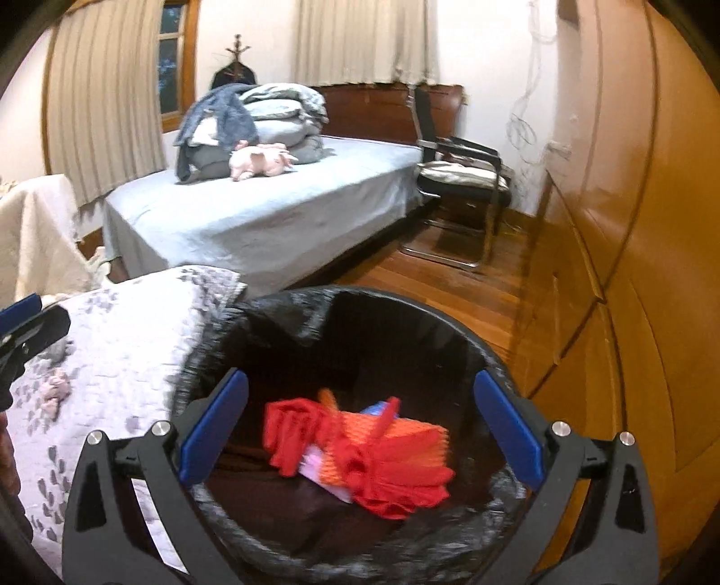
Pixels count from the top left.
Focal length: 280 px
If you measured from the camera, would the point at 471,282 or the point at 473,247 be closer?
point at 471,282
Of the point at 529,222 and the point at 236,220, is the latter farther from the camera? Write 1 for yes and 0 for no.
0
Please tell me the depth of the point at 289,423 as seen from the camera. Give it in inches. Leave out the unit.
11.6
